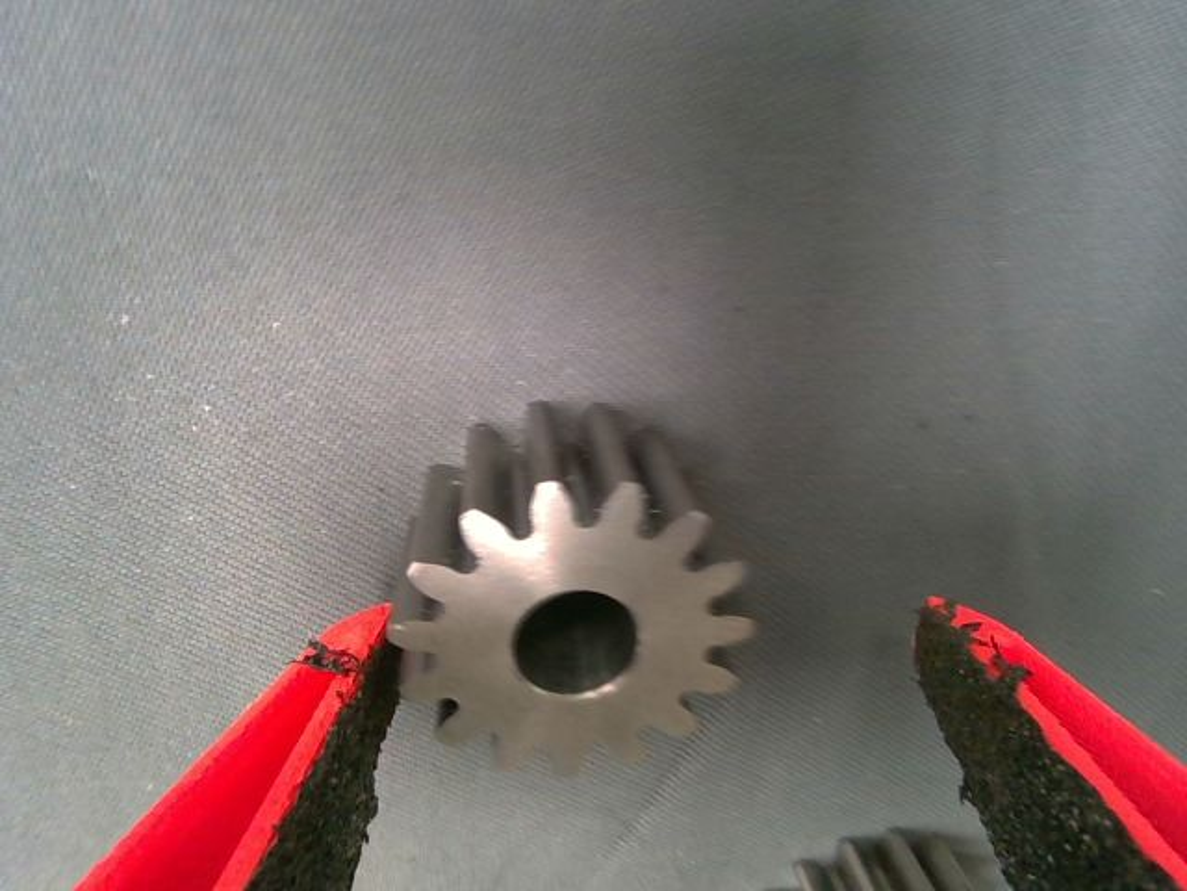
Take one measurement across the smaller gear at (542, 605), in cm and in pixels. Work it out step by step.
Actual span ≈ 3.9 cm
Endpoints: (406, 693), (696, 506)
Span in pixels = √((696 - 406)² + (693 - 506)²) = 345 px
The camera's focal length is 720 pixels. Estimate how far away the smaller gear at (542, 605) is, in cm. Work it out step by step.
Depth = focal length × actual span / span in pixels = 720 × 3.9 / 345 = 8.1 cm
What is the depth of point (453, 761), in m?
0.119
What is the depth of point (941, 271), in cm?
9.8
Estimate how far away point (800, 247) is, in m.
0.094
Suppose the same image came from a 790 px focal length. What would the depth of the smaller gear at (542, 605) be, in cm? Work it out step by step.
Depth = focal length × actual span / span in pixels = 790 × 3.9 / 345 = 8.9 cm
